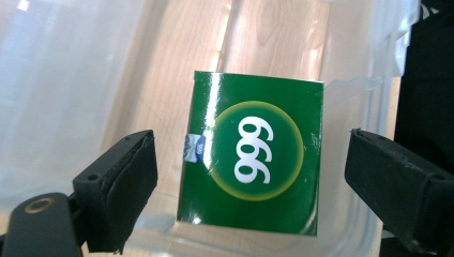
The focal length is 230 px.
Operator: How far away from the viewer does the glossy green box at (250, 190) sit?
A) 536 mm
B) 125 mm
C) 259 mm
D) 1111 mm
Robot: B) 125 mm
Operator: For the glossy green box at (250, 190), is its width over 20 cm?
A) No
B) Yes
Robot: A) No
